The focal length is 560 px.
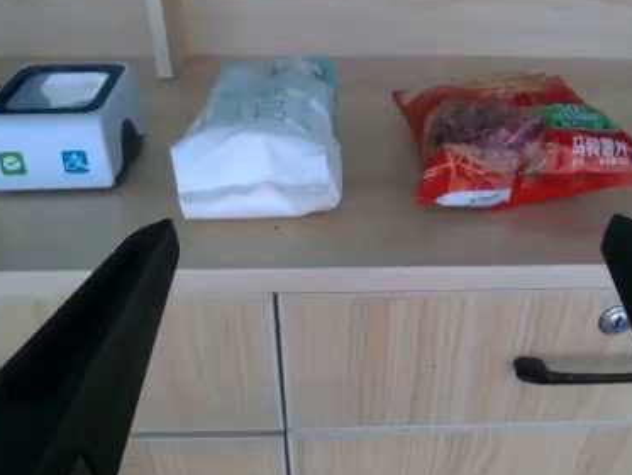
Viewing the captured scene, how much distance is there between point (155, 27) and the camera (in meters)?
0.587

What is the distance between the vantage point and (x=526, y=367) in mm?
335

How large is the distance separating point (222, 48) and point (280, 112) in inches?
14.38

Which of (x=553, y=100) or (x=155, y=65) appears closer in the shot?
(x=553, y=100)

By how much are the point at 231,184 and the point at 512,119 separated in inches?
7.41

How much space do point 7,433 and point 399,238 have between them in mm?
283

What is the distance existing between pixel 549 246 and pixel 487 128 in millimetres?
89

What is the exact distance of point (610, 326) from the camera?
1.063 feet

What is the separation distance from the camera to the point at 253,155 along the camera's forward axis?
348mm

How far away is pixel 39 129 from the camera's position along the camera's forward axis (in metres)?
0.341

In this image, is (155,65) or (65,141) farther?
(155,65)

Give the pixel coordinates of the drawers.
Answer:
(458, 360)

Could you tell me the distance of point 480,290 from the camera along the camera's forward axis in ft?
1.020

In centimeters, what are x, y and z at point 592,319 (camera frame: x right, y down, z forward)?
(16.6, 5.0, 32.2)

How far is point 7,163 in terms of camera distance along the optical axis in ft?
1.159

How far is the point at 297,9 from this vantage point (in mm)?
654

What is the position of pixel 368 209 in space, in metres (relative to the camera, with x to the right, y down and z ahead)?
(0.035, -0.018, 0.367)
